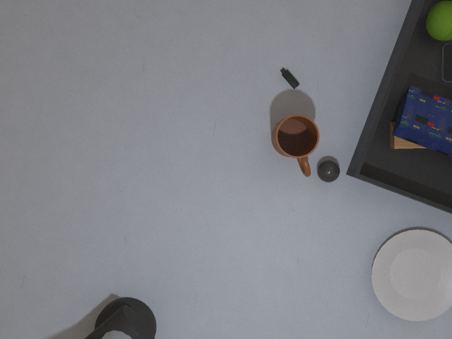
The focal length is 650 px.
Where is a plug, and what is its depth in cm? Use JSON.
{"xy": [289, 78], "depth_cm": 116.2}
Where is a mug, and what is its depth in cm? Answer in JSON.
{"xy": [296, 139], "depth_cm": 117.0}
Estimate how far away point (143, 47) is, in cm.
116.9
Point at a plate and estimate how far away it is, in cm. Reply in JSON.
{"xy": [414, 275], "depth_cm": 117.9}
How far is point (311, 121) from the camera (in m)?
1.06
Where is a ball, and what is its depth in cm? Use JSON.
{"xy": [328, 171], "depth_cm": 113.6}
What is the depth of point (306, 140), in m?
1.17
